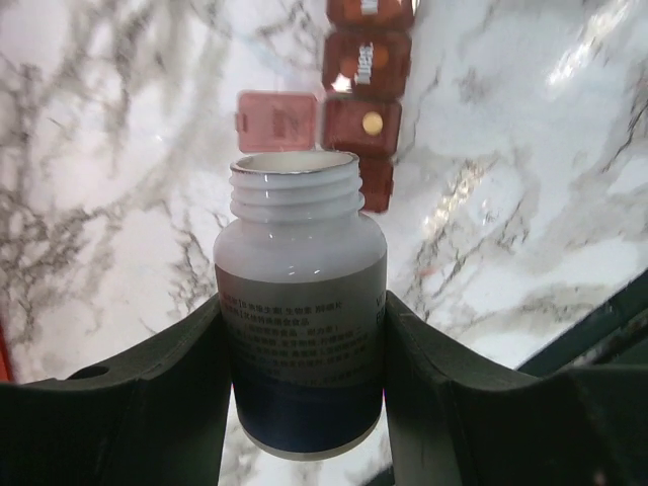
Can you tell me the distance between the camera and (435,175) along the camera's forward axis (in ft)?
0.71

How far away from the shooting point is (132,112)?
0.23m

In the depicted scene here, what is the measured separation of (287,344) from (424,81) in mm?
159

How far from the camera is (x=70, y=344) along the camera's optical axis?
0.32 m

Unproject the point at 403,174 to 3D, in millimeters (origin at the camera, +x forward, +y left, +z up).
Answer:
(220, -43, 41)

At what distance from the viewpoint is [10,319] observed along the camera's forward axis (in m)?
0.32

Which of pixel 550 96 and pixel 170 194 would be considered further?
pixel 170 194

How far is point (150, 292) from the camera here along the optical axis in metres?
0.29

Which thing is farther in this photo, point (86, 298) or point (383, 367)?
point (86, 298)

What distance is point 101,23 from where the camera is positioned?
0.707 feet

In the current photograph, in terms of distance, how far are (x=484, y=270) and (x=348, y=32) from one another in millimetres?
150

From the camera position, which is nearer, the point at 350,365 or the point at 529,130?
the point at 350,365

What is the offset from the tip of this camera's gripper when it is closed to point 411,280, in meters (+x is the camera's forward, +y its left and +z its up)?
(0.097, -0.059, -0.002)

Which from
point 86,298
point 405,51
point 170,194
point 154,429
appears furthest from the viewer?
point 86,298

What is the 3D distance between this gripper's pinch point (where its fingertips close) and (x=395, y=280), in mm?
111

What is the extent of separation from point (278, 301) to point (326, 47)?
0.442 ft

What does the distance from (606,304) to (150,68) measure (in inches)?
11.67

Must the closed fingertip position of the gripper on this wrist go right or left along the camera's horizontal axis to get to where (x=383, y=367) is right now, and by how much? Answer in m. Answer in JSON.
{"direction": "right", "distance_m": 0.024}

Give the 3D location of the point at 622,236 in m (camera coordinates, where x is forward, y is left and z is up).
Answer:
(0.213, -0.160, 0.006)

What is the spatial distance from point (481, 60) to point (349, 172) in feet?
0.45

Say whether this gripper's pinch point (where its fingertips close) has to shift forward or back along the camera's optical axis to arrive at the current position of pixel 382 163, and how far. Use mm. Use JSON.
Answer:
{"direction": "forward", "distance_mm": 53}

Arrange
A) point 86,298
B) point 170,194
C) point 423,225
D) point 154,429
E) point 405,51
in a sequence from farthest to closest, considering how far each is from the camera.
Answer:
point 86,298 > point 170,194 > point 423,225 > point 405,51 > point 154,429

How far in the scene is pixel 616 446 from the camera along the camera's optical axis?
0.104 feet

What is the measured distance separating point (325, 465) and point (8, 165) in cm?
32.5

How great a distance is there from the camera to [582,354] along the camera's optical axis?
0.25 metres

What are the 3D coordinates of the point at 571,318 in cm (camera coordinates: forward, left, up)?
(23.7, -14.8, -4.3)

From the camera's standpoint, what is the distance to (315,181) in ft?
0.30
